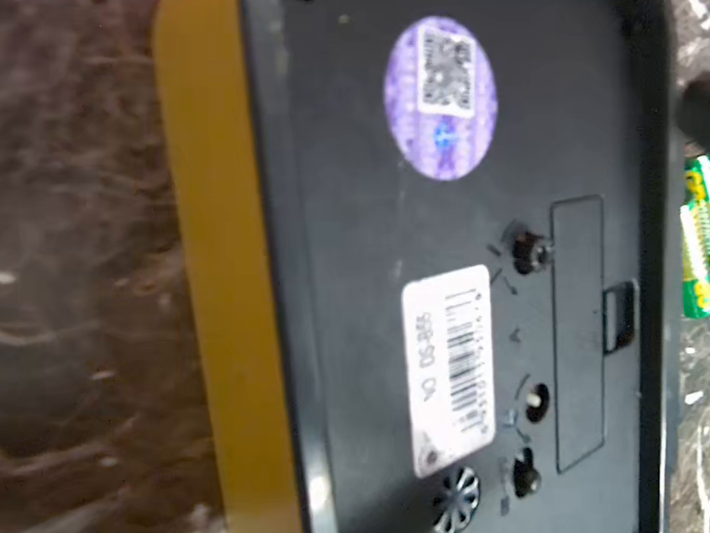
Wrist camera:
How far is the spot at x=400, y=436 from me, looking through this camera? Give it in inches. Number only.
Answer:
3.6
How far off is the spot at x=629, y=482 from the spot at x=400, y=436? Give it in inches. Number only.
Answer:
3.0
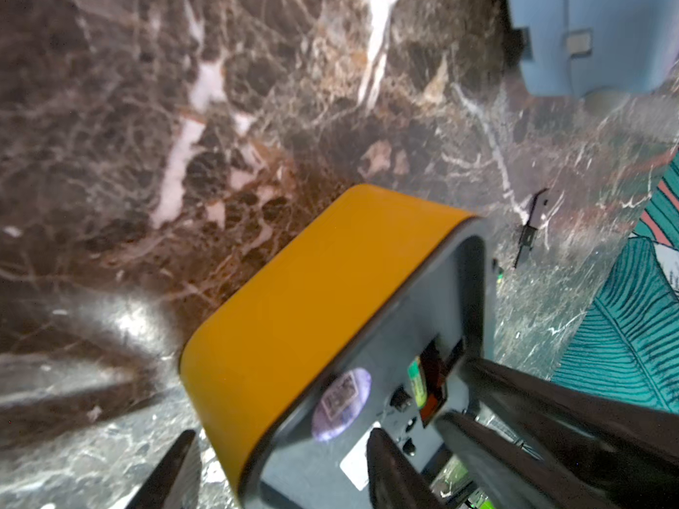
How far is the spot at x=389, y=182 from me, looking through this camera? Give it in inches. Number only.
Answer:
5.3
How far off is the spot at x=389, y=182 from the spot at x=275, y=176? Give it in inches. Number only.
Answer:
2.1
